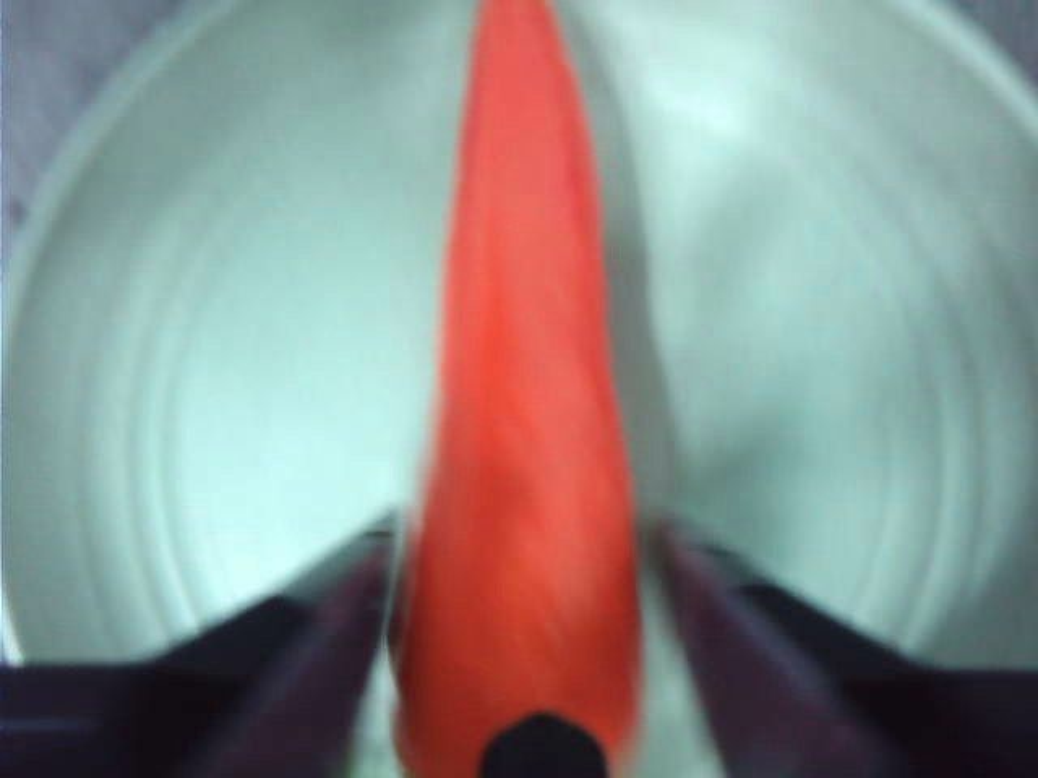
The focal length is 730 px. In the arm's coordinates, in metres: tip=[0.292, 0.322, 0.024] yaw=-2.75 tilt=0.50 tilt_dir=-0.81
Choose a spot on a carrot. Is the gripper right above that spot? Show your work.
Carrot: pixel (519, 404)
Going straight down, the gripper lands at: (531, 527)
Error right in the image ≈ 0.003 m
Error up in the image ≈ 0.020 m
Image right, in the arm's axes = (cos(yaw), sin(yaw)) = (cos(-2.75), sin(-2.75)) = (-0.924, -0.382)
Image up, in the arm's axes = (-sin(yaw), cos(yaw)) = (0.382, -0.924)
Move = error right * image right + error up * image up = 0.003 * (-0.924, -0.382) + 0.020 * (0.382, -0.924) = (0.005, -0.020) m
Target = tip + move = (0.292, 0.322) + (0.005, -0.020) = (0.297, 0.302) m
Distance to move = sqrt(0.005^2 + (-0.020)^2) = 0.021 m
Lined up (within 0.02 m)? 0.021 >= 0.02, so no
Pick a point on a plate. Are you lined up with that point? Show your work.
Plate: pixel (195, 324)
Going straight down, the gripper lands at: (531, 527)
Error right in the image ≈ -0.078 m
Error up in the image ≈ 0.041 m
Image right, in the arm's axes = (cos(yaw), sin(yaw)) = (cos(-2.75), sin(-2.75)) = (-0.924, -0.382)
Image up, in the arm's axes = (-sin(yaw), cos(yaw)) = (0.382, -0.924)
Move = error right * image right + error up * image up = -0.078 * (-0.924, -0.382) + 0.041 * (0.382, -0.924) = (0.088, -0.008) m
Target = tip + move = (0.292, 0.322) + (0.088, -0.008) = (0.380, 0.314) m
Distance to move = sqrt(0.088^2 + (-0.008)^2) = 0.088 m
Lined up (within 0.02 m)? 0.088 >= 0.02, so no
